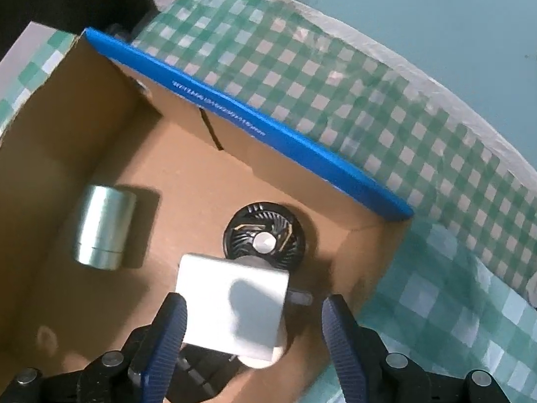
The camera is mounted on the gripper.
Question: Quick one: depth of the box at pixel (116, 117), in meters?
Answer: 0.234 meters

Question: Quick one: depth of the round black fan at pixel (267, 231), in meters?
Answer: 0.212 meters

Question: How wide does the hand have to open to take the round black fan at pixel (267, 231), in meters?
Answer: 0.040 meters

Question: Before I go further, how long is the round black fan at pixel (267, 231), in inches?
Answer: 2.2 inches

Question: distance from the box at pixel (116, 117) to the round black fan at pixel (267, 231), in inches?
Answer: 6.4 inches

